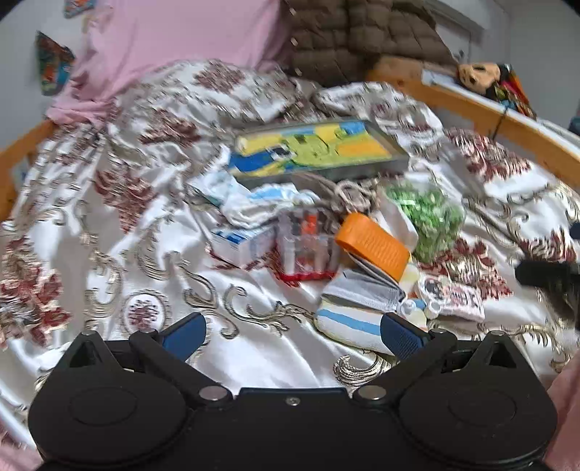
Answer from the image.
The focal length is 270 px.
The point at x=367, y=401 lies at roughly 5.6 cm from the camera.
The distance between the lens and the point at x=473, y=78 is 58.1 cm.
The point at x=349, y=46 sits 75.0 cm from the camera.
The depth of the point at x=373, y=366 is 22.7 cm.
